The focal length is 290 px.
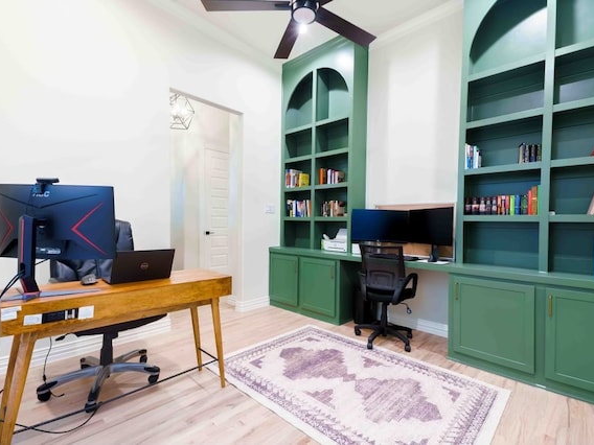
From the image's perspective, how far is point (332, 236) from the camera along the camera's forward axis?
3884 millimetres

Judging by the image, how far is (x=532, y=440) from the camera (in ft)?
4.89

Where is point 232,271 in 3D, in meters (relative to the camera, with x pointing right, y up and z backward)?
(-0.86, -0.66, -4.02)

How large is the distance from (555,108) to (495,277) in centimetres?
134

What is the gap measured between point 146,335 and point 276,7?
10.4 ft

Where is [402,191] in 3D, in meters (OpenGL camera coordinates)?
(1.20, 0.35, -3.25)

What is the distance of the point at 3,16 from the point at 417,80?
360 centimetres

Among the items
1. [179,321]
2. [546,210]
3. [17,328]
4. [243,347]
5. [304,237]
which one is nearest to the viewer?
[17,328]

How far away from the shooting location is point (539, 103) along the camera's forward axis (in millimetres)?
2352

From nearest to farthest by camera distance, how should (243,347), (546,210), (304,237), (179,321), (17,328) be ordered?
(17,328) → (546,210) → (243,347) → (179,321) → (304,237)

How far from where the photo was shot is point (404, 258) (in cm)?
272

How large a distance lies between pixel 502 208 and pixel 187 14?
12.1ft

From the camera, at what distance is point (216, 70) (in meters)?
3.46

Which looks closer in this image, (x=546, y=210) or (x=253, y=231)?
(x=546, y=210)

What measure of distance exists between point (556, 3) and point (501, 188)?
143 centimetres

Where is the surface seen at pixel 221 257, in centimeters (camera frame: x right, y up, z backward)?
(-128, -60, -504)

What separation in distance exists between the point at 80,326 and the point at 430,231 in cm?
275

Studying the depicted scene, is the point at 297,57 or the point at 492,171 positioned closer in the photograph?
the point at 492,171

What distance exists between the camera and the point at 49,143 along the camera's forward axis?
2.45 meters

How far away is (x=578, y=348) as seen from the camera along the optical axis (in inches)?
71.3

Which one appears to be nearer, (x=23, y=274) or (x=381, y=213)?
(x=23, y=274)

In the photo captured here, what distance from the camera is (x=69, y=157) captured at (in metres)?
2.53

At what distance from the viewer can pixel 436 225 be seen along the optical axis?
2.76 metres
